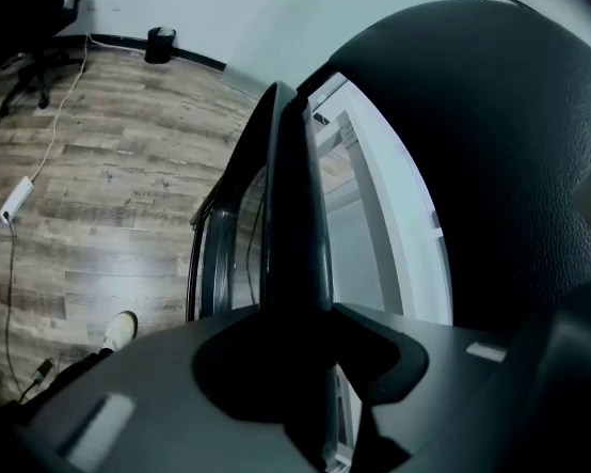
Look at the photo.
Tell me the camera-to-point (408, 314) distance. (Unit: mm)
228
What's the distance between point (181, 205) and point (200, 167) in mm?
254
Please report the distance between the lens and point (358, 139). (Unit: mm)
305
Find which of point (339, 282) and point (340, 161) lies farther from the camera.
point (340, 161)
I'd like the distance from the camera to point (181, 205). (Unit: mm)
705
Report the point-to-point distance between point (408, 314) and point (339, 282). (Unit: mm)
879
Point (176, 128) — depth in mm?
727
